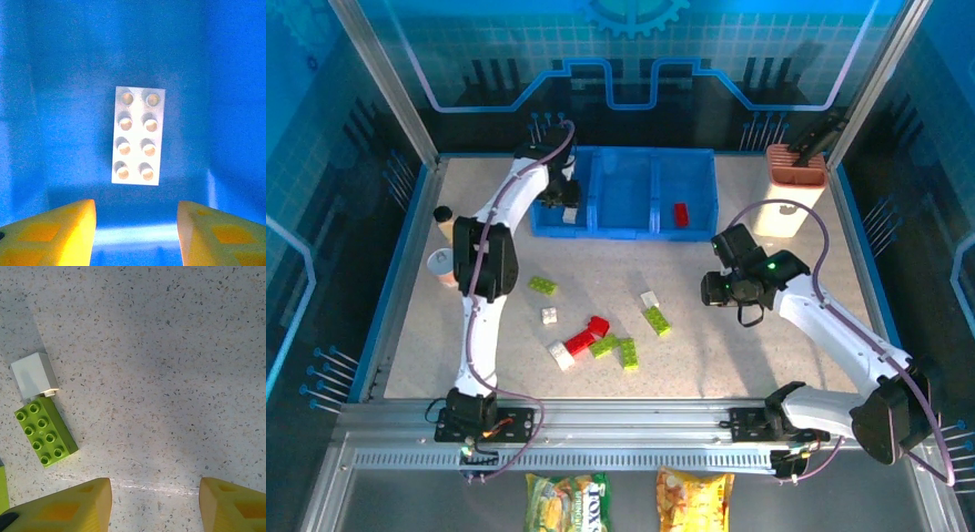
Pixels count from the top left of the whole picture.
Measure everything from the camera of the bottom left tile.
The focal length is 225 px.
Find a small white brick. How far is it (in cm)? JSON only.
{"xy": [34, 374], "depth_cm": 21.6}
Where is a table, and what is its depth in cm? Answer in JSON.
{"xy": [214, 352], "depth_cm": 21.0}
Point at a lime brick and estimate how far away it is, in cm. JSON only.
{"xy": [45, 432], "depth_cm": 21.5}
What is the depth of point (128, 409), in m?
0.22
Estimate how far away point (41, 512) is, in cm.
6.6
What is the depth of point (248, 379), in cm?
20.8
